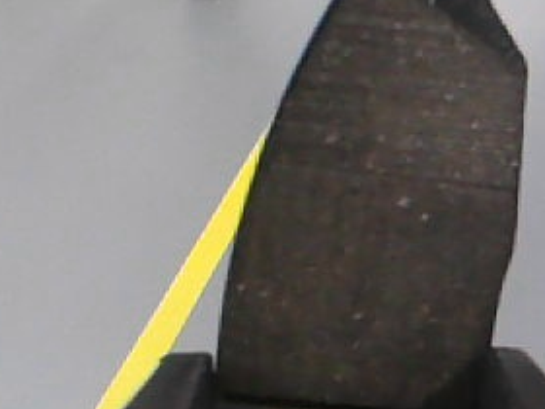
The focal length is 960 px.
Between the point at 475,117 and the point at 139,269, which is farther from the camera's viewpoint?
the point at 139,269

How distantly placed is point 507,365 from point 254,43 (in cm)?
219.0

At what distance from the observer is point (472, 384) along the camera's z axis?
0.12m

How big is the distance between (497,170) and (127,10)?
7.804 ft

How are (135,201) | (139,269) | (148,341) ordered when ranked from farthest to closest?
(135,201)
(139,269)
(148,341)

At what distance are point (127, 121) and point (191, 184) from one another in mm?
270

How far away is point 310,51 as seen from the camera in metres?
0.13

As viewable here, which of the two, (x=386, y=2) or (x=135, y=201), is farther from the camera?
(x=135, y=201)

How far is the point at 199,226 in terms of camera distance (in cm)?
172.9

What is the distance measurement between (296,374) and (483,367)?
0.02 m

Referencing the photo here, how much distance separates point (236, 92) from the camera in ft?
6.88

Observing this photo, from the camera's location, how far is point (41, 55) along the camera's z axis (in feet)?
7.37

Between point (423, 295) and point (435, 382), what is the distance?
11mm

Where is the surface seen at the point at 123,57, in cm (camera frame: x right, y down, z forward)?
(-34.1, -33.8, 223.0)

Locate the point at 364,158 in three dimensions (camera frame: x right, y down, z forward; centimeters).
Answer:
(1.2, -0.6, 12.4)

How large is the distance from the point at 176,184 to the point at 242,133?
0.21m

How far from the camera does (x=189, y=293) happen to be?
1591 millimetres

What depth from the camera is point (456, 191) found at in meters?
0.12

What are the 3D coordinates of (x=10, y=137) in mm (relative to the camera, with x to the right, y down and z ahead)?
(-522, -135, 1970)

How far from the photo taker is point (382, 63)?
0.13m

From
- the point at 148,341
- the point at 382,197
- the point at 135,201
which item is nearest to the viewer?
the point at 382,197

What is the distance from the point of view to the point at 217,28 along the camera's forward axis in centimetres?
233.5

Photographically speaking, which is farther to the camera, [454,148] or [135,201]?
[135,201]
